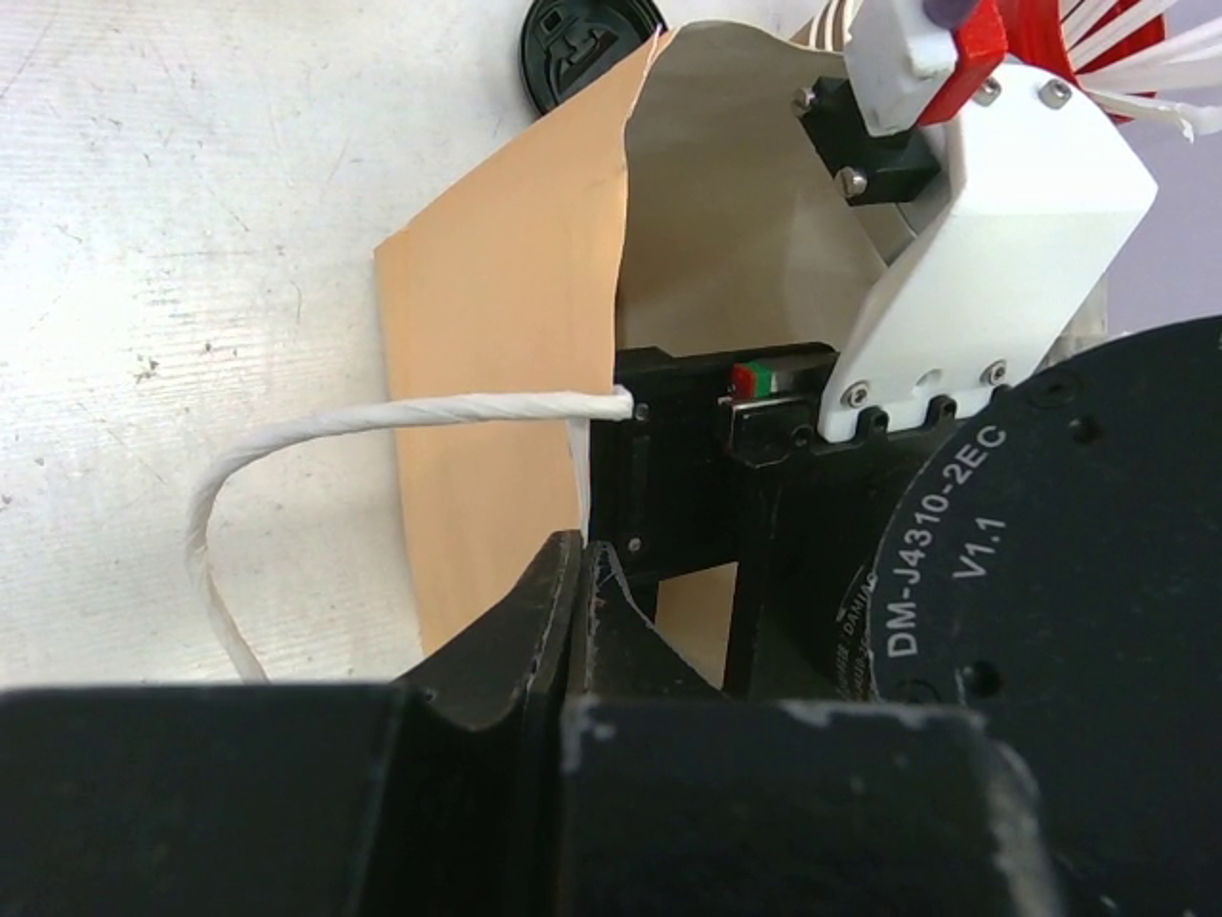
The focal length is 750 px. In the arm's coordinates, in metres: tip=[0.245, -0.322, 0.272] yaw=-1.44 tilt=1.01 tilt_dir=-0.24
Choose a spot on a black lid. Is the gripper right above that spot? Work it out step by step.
Black lid: at (575, 39)
Spot straight below the gripper: (347, 511)
Error right in the image ~ 0.108 m
Error up in the image ~ 0.256 m
Image right, in the arm's axes = (cos(yaw), sin(yaw)) = (cos(-1.44), sin(-1.44)) = (0.130, -0.991)
Image up, in the arm's axes = (-sin(yaw), cos(yaw)) = (0.991, 0.130)
Move = error right * image right + error up * image up = 0.108 * (0.130, -0.991) + 0.256 * (0.991, 0.130) = (0.268, -0.074) m
Target = tip + move = (0.245, -0.322) + (0.268, -0.074) = (0.513, -0.396) m
Length of the move = sqrt(0.268**2 + (-0.074)**2) = 0.278 m
Lined up (within 0.02 m)? 0.278 >= 0.02, so no
